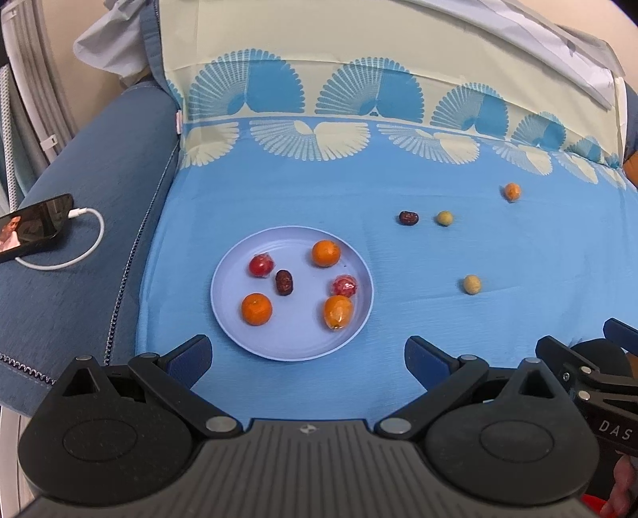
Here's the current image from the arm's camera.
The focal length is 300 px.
Operator: Do you know how wide the small orange fruit seen at <337, 308> is?
Robot: about 3.4 cm
Operator: In this picture, how far from the camera is the dark date seen at <282, 279>?
Robot: about 36.7 cm
Operator: Can you tell me which is farther away, the blue sheet seen at <554, 258> or the small orange fruit seen at <337, 308>?
Robot: the blue sheet
Operator: how far away is the dark date seen at <282, 279> from the blue sheet seen at <554, 258>
Robot: about 50.5 cm
